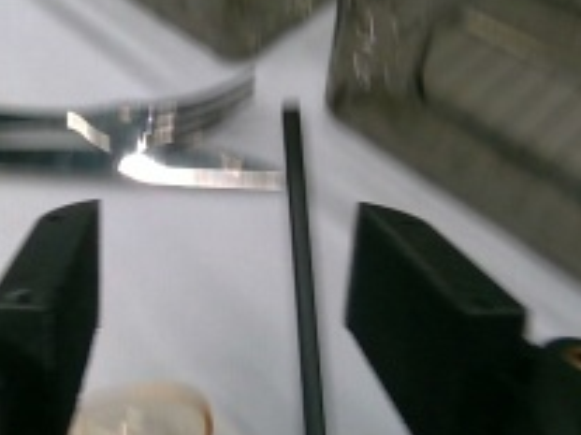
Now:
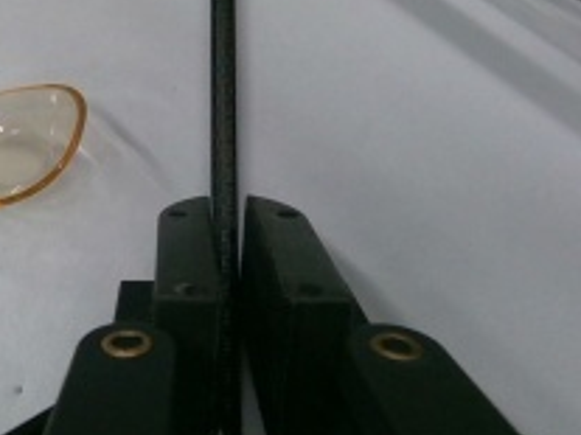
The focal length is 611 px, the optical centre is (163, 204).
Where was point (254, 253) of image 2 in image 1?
on the gripper
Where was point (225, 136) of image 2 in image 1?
[313, 424]
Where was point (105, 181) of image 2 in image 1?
out of view
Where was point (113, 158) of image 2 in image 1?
out of view
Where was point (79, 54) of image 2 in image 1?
[194, 347]
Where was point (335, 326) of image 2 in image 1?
on the gripper
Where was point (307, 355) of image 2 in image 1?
on the gripper
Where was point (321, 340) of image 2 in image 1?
on the gripper
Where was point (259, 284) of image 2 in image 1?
on the gripper
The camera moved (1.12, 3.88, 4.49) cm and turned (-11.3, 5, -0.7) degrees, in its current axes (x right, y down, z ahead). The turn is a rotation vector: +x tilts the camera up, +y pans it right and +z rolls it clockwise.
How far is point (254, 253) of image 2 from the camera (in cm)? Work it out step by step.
Match in image 1: it moves with the camera, so can't triangulate
Depth ≈ 8.9 cm
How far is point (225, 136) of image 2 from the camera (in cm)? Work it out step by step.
Match in image 1: (313, 424)
Lens distortion: small
Without the rotation = (313, 424) rotated by (11.3, -5, 0.7) degrees = (250, 294)
Parallax in y = 294 − 136 = 158 px
Pixels from centre = 294 − 204 = 90 px
Depth = (focal length × move down − pixels from centre × move ahead) / parallax = (611 × 3.88 − 90 × 4.49) / 158 = (2370.68 − 404.1) / 158 = 1966.58 / 158 = 12.4 cm
